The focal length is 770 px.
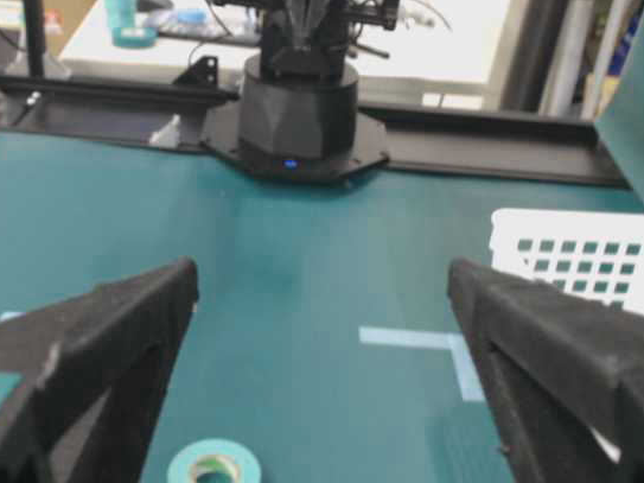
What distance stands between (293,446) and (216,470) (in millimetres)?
51

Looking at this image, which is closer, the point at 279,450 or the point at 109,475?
the point at 109,475

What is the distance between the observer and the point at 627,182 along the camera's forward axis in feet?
2.883

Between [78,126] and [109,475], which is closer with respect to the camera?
[109,475]

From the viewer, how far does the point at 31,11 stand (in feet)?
2.919

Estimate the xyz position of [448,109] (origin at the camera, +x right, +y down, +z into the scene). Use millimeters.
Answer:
(161, -167, 983)

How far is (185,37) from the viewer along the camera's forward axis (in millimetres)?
1312

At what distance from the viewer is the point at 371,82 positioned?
4.234 ft

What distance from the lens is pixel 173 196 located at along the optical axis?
741mm

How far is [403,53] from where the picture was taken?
4.593ft

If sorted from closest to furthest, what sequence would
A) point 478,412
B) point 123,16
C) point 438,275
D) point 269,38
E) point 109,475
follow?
1. point 109,475
2. point 478,412
3. point 438,275
4. point 269,38
5. point 123,16

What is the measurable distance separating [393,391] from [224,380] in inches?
4.60

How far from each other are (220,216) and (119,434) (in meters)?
0.601

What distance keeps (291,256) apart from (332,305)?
0.076m

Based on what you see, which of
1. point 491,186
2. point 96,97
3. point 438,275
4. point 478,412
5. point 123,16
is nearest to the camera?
point 478,412

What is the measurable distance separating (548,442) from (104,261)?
1.825ft

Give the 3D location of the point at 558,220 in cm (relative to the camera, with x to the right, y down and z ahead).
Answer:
(15.8, -1.4, 52.1)

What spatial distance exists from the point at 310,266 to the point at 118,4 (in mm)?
824

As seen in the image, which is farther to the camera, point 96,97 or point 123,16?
point 123,16

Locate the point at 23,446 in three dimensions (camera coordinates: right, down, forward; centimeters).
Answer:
(-3.2, 2.2, 8.2)

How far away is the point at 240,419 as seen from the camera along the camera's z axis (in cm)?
49.7

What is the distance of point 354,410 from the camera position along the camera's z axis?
0.516 meters

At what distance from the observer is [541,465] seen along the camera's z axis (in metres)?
0.118
